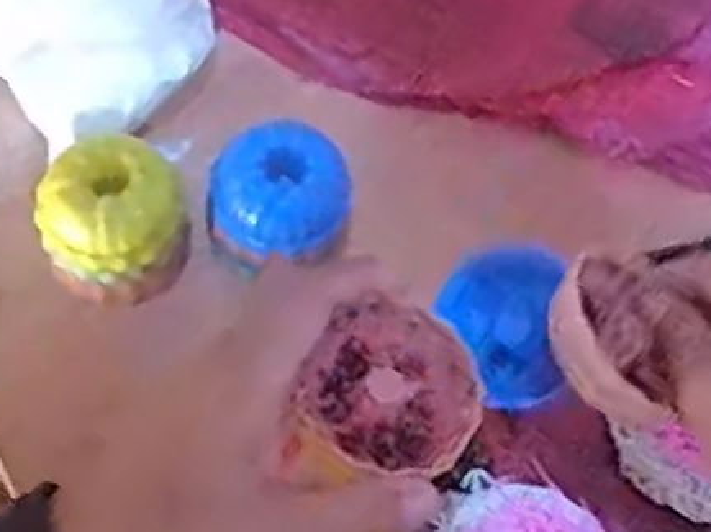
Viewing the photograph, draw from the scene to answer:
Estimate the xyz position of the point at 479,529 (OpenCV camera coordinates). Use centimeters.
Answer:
(4.7, 9.9, 44.5)

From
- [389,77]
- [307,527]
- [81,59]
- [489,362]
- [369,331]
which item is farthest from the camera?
[389,77]

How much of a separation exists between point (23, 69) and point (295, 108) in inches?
5.03

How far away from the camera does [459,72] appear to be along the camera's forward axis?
559mm

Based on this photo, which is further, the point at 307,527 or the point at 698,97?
the point at 698,97

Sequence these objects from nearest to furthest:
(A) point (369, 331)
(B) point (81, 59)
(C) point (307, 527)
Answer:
(C) point (307, 527) → (A) point (369, 331) → (B) point (81, 59)

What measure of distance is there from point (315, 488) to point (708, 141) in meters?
0.295

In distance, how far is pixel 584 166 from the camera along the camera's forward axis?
54.4 cm

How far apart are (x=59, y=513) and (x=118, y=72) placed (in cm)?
22.7

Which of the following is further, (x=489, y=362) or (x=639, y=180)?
(x=639, y=180)

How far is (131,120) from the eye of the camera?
0.521 m

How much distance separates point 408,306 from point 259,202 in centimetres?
10.2

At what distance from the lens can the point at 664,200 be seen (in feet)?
1.782

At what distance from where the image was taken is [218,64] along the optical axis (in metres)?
0.556

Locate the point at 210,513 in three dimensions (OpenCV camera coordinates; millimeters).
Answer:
(-44, 74, 350)

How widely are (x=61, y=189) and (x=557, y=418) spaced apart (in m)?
0.225

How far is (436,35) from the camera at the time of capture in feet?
1.857

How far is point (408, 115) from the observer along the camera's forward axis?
0.553 m

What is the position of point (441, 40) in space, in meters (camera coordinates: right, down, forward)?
(0.043, -0.112, 0.566)

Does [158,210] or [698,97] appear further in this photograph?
[698,97]

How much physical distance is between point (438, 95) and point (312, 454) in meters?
0.249

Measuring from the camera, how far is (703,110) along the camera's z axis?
0.552 metres

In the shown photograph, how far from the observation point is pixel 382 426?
393mm
